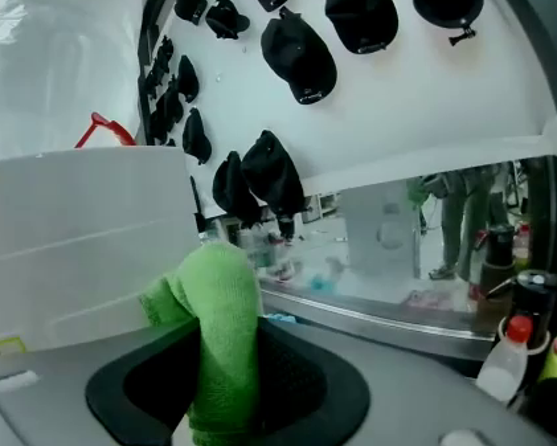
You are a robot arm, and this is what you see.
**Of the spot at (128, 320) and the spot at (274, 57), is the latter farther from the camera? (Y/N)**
Y

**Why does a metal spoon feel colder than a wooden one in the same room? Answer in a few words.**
Metal conducts heat away faster

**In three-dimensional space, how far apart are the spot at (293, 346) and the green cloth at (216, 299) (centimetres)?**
about 4.1 centimeters

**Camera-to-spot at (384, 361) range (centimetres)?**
about 38.0 centimeters

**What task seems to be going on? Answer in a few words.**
Handling a cloth with a gripper

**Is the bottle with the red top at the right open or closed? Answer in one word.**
Closed

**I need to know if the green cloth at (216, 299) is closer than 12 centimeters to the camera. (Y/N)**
Y

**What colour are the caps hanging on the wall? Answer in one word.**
Black

